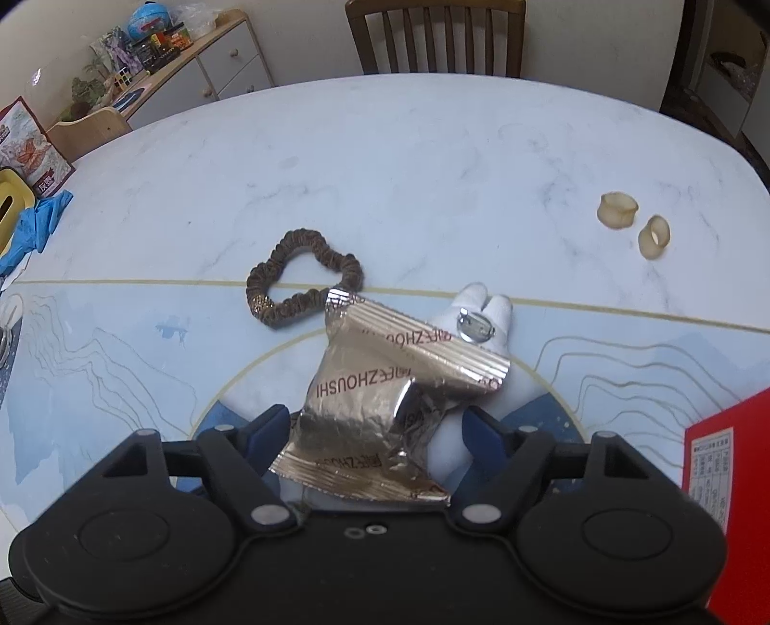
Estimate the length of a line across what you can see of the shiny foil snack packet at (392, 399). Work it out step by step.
True span ≈ 7.8 cm
Endpoints: (355, 498), (422, 322)
Apparent span = √((422 - 355)² + (498 - 322)²) = 188 px
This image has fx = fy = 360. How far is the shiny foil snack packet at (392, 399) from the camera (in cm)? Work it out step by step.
Distance from the camera = focal length × true span / apparent span = 360 × 7.8 / 188 = 14.9 cm
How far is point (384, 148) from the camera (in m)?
0.281
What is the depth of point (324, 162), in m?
0.286
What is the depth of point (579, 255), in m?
0.207
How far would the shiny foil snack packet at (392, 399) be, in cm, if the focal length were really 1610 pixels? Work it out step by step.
Distance from the camera = focal length × true span / apparent span = 1610 × 7.8 / 188 = 66.8 cm
